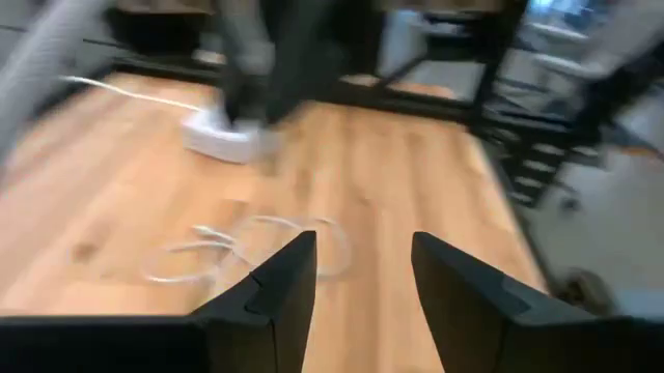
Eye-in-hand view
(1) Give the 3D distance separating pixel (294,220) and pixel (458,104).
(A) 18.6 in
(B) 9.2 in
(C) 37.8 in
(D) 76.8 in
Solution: (A) 18.6 in
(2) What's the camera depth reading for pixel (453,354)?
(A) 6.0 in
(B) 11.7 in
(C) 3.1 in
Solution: (C) 3.1 in
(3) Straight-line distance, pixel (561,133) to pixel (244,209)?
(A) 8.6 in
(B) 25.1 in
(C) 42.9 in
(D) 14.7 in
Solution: (B) 25.1 in
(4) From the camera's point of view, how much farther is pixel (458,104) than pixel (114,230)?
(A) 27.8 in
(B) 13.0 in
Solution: (B) 13.0 in
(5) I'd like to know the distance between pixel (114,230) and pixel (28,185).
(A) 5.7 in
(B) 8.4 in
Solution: (A) 5.7 in
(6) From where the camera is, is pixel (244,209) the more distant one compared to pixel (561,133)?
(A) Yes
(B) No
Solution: (B) No
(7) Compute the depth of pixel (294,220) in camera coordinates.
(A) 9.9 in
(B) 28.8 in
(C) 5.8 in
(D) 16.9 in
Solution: (D) 16.9 in
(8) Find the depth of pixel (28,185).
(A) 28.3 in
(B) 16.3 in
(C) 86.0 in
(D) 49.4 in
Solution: (B) 16.3 in
